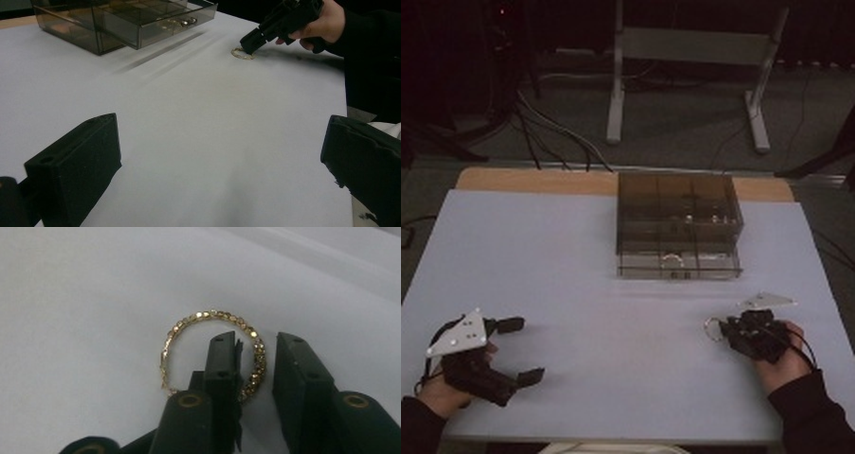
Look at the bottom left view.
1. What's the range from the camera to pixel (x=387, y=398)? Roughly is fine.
10cm.
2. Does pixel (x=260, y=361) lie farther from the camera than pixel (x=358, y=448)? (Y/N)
Y.
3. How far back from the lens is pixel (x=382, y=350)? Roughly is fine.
11cm.
